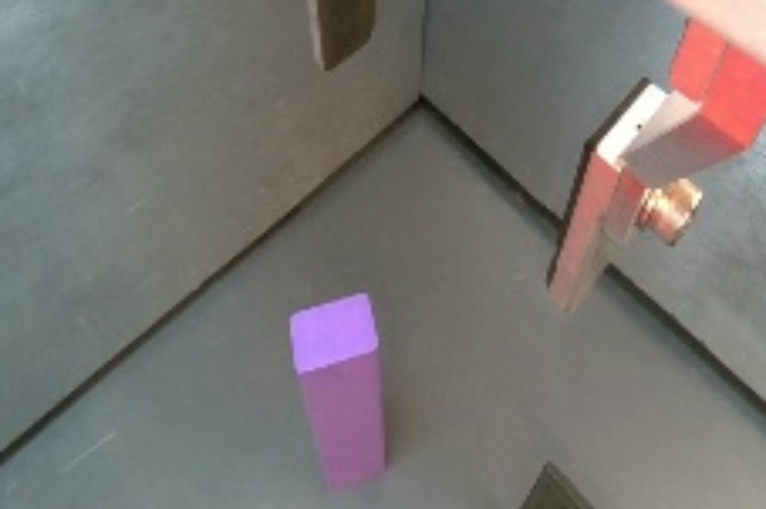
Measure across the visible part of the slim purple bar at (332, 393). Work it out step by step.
Actual size ≈ 3.0 cm
Opposite edges: (306, 397), (380, 387)
Size in pixels = √((380 - 306)² + (397 - 387)²) = 75 px
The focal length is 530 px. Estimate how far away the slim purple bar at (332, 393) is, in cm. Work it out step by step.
Distance = focal length · actual size / size in pixels = 530 · 3.0 / 75 = 21.2 cm
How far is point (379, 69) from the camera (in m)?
0.388
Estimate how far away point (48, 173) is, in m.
0.285
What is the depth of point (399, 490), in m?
0.280
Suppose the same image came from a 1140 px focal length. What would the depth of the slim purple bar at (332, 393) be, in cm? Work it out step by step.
Distance = focal length · actual size / size in pixels = 1140 · 3.0 / 75 = 45.6 cm
